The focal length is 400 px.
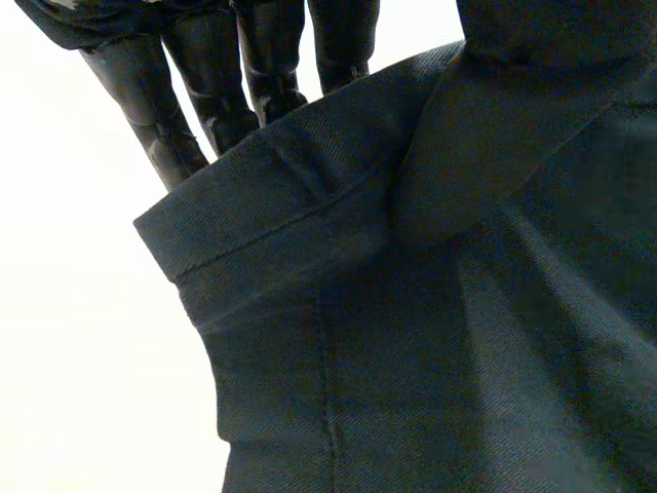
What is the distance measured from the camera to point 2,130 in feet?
1.70

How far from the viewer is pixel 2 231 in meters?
0.52

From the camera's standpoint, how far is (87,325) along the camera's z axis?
542 millimetres

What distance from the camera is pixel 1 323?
0.52 meters
